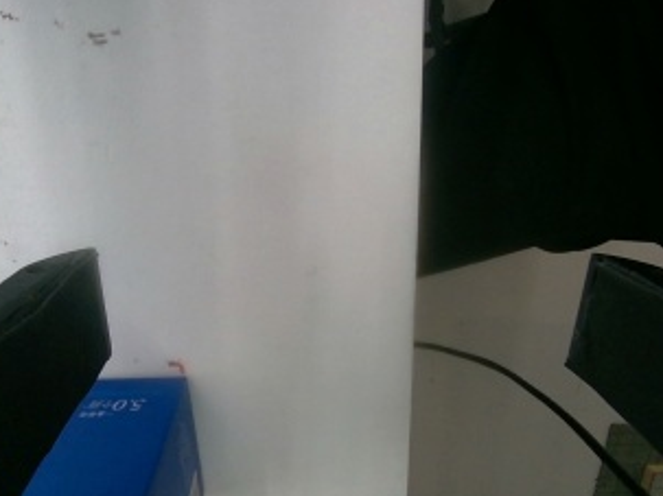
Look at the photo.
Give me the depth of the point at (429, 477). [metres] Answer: 1.16
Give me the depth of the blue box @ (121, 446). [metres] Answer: 0.23
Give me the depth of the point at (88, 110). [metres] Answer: 0.24
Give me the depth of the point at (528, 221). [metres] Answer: 0.39
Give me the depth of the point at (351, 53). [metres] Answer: 0.24
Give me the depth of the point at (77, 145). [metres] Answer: 0.24
